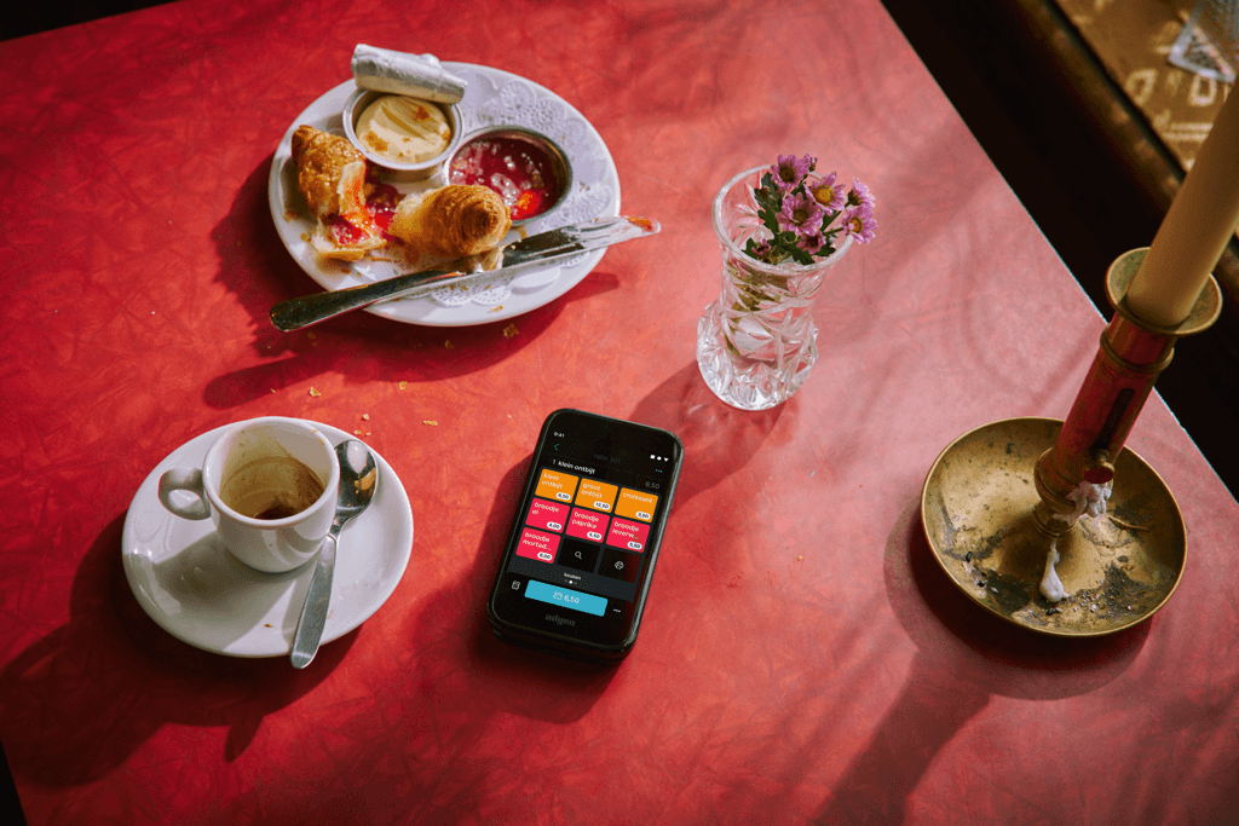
Prompt: Answer this for the image: the white espresso cup at column 261, row 491 closer to the camera than the butter knife at column 461, row 271?
A. No B. Yes
Response: B

Prompt: Could you tell me how far apart the smartphone at column 586, row 536 and the metal teaspoon at column 324, row 567 really are?
A. 126 mm B. 70 mm C. 226 mm D. 39 mm
Response: A

Prompt: How far is the brass candle holder at column 1039, row 481 to the white ceramic plate at column 476, row 114?
A. 624 mm B. 405 mm
Response: B

Prompt: Is it the metal teaspoon at column 324, row 567 or the white ceramic plate at column 476, row 114 that's closer to the camera?
A. the metal teaspoon B. the white ceramic plate
Response: A

Prompt: Say how far the white espresso cup at column 261, row 491 is from the butter knife at column 461, row 271.
A. 171 mm B. 106 mm
Response: A

